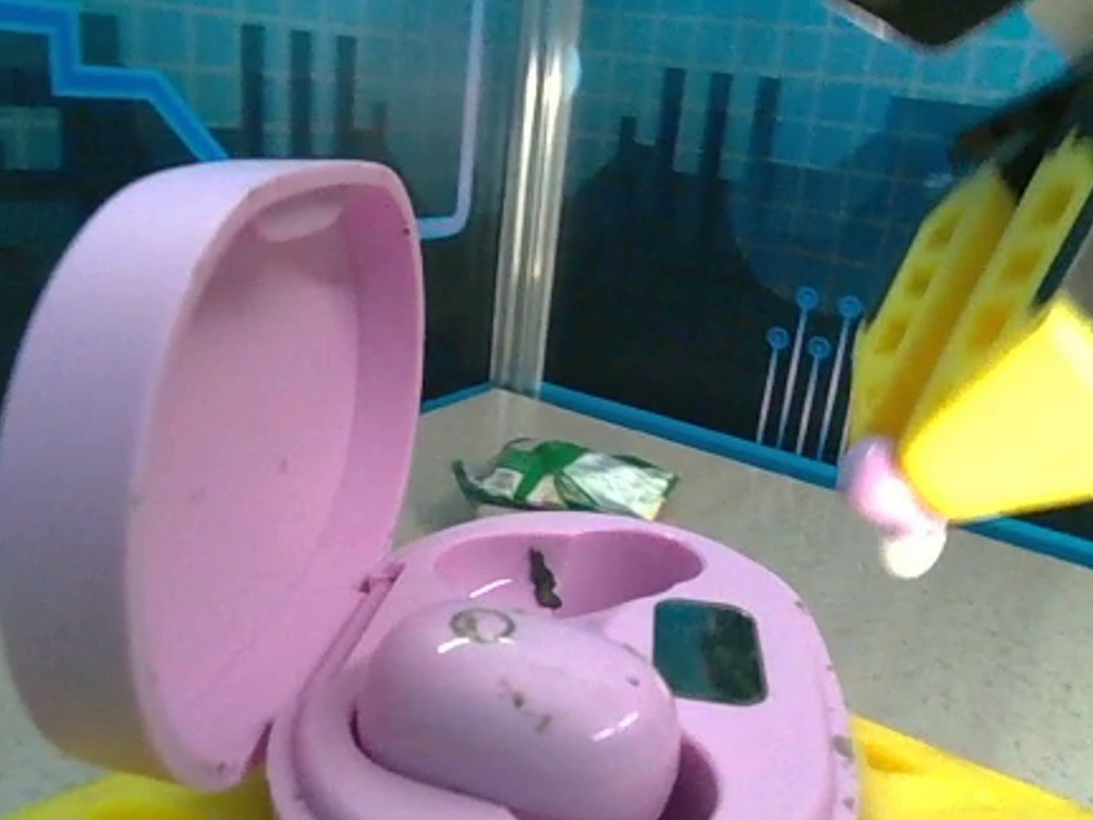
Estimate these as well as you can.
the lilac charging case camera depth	70 mm
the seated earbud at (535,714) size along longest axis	20 mm
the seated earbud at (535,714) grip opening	12 mm
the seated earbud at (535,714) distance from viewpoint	58 mm
